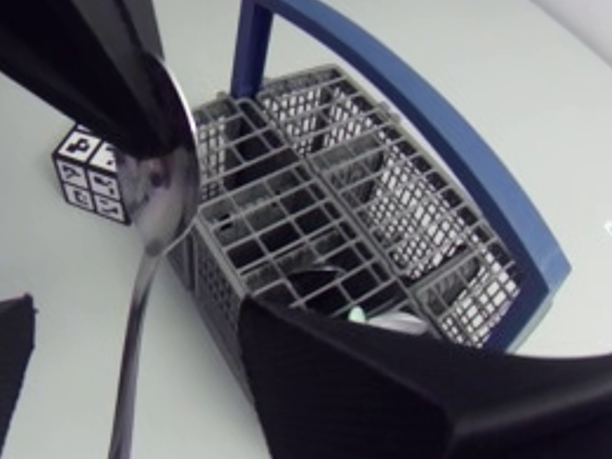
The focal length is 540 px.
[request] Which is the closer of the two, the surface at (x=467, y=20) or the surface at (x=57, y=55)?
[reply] The surface at (x=57, y=55) is nearer the lens.
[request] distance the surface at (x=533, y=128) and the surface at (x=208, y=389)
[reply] About 43.0 centimeters, straight-line.
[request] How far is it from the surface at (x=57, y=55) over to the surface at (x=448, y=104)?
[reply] Around 14.9 centimeters, point to point.
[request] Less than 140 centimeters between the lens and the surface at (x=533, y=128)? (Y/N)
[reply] Y
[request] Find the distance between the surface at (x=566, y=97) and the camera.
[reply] Depth: 59.1 centimeters.
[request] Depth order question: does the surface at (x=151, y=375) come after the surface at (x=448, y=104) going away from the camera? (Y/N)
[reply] Y
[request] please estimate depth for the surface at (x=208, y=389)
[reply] Maybe 34.4 centimeters.
